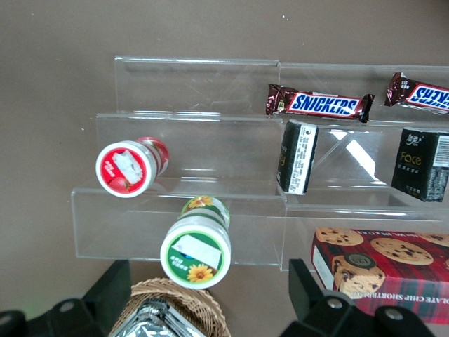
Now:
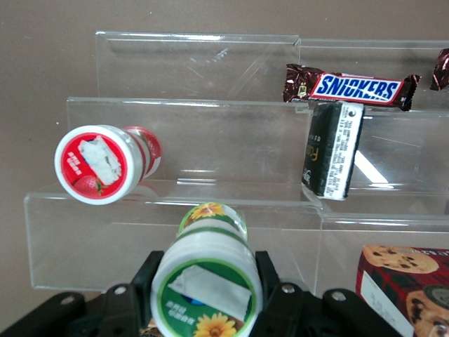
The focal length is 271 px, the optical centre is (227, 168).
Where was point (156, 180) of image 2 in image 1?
[165, 177]
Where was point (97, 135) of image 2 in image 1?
[126, 149]
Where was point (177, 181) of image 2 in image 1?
[181, 179]
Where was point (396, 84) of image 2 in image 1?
[355, 102]
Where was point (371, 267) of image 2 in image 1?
[318, 242]
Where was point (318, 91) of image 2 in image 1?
[293, 107]
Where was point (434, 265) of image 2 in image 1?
[360, 240]
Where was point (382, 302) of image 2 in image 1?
[322, 265]
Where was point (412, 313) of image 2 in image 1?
[333, 269]
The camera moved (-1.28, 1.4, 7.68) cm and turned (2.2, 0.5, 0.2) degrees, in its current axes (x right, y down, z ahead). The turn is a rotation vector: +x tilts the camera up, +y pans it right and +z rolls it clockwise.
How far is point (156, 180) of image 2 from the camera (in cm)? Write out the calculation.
In image 1: (165, 177)
Lens distortion: small
Corrected for the turn = (165, 177) rotated by (-2.2, -0.5, -0.2) degrees = (162, 188)
Disparity in y = 188 - 180 = 8 px, too small to triangulate
Depth: about 35.3 cm
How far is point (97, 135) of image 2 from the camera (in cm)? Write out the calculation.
In image 1: (126, 149)
Lens distortion: small
Corrected for the turn = (126, 149) rotated by (-2.2, -0.5, -0.2) degrees = (123, 160)
Disparity in x = 123 - 97 = 26 px
Pixels from centre = 123 - 227 = -104 px
Depth = (focal length * move right - pixels from centre * move ahead) / disparity = (271 * (-1.28) - (-104) * 7.68) / 26 = (-346.88 - (-798.72)) / 26 = 451.84 / 26 = 17.4 cm
